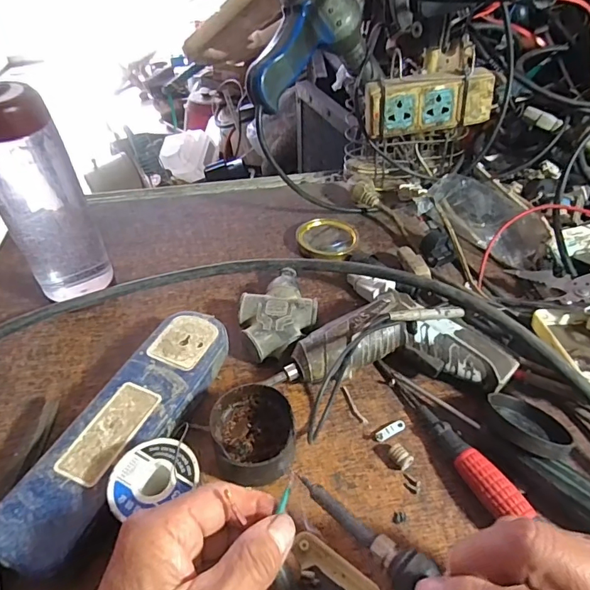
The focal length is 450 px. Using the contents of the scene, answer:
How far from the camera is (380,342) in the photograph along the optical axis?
1.176 ft

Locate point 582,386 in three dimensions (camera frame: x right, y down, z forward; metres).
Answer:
(0.205, 0.065, 0.317)

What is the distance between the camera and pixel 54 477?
0.933 ft

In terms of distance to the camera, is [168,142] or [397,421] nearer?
[397,421]

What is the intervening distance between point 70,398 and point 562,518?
36.7 cm

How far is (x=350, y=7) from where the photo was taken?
1.414 feet

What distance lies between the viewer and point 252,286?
45.3 cm

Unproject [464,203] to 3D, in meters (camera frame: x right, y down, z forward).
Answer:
(0.195, -0.105, 0.510)

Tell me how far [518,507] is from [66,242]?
1.282 feet

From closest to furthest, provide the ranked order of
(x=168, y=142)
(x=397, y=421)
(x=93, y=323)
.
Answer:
(x=397, y=421) < (x=93, y=323) < (x=168, y=142)

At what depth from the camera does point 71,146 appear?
2.314 metres

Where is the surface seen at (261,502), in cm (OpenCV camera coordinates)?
(-1.9, 11.6, 25.1)

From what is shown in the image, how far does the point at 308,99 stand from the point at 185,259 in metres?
0.657

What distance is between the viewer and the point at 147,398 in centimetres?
32.6

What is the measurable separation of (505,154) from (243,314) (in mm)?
399

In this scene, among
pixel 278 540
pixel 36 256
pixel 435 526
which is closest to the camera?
pixel 278 540

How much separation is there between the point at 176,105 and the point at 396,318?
7.820ft

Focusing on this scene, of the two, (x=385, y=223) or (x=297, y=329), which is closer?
(x=297, y=329)

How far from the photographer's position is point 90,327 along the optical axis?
41.4 cm

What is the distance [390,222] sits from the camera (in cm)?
52.2

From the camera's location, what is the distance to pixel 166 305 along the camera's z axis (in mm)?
435

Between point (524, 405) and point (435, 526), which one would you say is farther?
point (524, 405)

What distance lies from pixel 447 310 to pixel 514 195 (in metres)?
0.215
